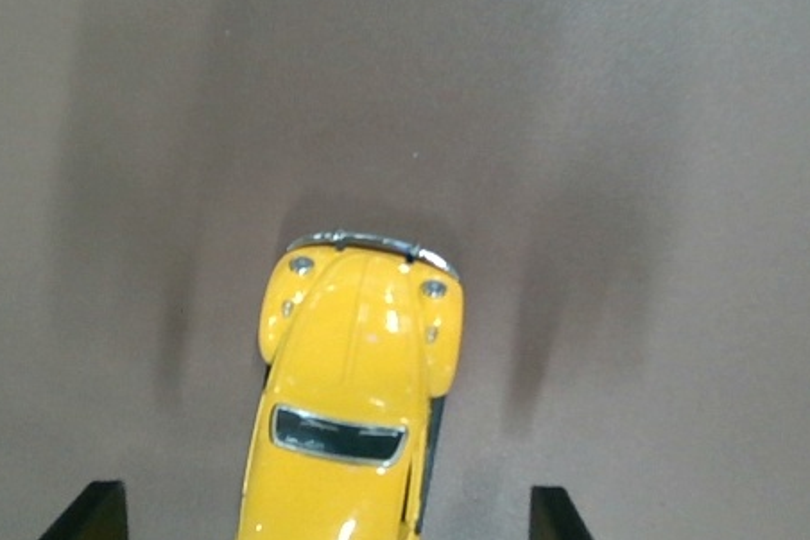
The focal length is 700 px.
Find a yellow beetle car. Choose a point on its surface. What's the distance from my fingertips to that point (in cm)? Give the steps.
Where the fingertips would meet: at (335, 501), depth ≈ 16.4 cm
Yellow beetle car: at (362, 313), depth ≈ 15.4 cm
Forward = object depth - fingertip depth = 15.4 - 16.4 = -1.0 cm
Right of the fingertips ≈ 0.7 cm
Down from the fingertips ≈ -4.6 cm
Straight-line distance = sqrt(forward^2 + right^2 + down^2) = sqrt((-1.0)^2 + 0.7^2 + (-4.6)^2) = 4.8 cm
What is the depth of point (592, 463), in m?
0.179
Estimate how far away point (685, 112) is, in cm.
16.6
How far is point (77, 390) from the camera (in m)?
0.190
